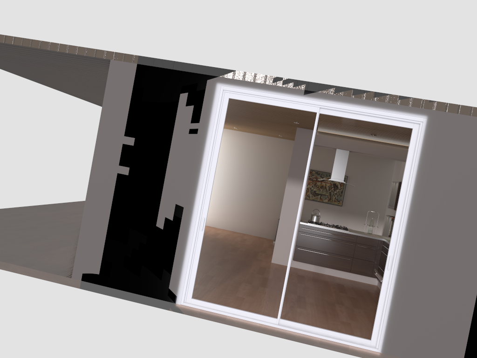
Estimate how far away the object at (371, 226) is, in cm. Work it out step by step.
Opposite edges: (372, 218), (369, 234)
Real span ≈ 31.4 cm
Apparent span = √((372 − 369)² + (234 − 218)²) = 16 px
Focal length ≈ 410 px
Distance from the camera = focal length × real span ÷ apparent span = 410 × 31.4 ÷ 16 = 804.6 cm
